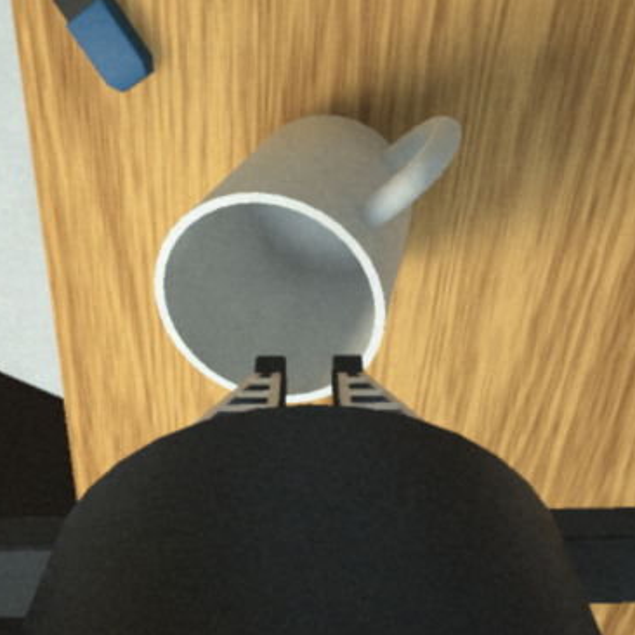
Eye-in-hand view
Roughly how much farther back than the plug at (x=104, y=33) is the mug at (x=292, y=259)? Use cm. Tell me briefly. Looks like 4.4 cm.
Estimate the camera's range to the surface at (x=28, y=191). Use cm. Tell me briefly. Approximately 34.0 cm.
Would you say the surface at (x=391, y=363) is behind the surface at (x=446, y=42), depth-wise, from the camera's view? Return a boolean. True
Can you see whether the surface at (x=510, y=285) or the surface at (x=623, y=627) is farther from the camera? Answer in a sentence. That would be the surface at (x=623, y=627).
Estimate the distance that separates the mug at (x=292, y=259) and the plug at (x=104, y=33). Use cm. Tell me briefly. Looks like 12.9 cm.
